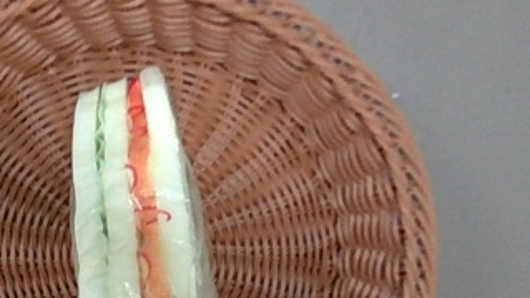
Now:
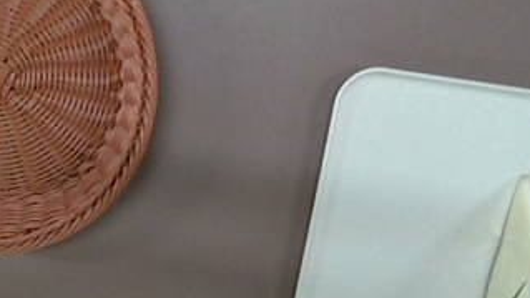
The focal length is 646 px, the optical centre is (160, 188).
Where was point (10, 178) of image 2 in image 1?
out of view
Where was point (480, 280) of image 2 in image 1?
out of view
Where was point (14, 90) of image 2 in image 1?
hidden
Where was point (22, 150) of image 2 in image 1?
out of view
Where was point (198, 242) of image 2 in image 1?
out of view
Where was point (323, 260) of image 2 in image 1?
out of view
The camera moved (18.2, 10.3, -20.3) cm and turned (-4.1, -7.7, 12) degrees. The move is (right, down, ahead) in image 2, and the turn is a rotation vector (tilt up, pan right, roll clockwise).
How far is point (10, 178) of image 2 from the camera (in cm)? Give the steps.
Same point in image 1: out of view, so can't triangulate
Depth: about 57.9 cm
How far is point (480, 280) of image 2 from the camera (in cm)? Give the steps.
Same point in image 1: out of view, so can't triangulate
Depth: about 56.6 cm
